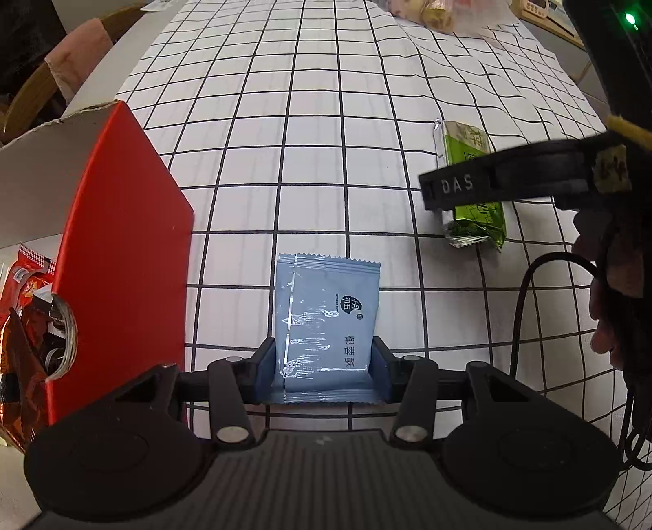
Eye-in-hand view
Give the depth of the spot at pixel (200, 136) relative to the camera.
23.0 cm.
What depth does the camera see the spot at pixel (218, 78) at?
26.1 cm.
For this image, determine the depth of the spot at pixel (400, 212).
20.7 cm.
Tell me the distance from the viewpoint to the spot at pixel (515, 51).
32.0 cm.
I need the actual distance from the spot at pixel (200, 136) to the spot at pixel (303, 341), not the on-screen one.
19.9 cm.
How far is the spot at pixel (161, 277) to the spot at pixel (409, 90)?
27.4 cm.
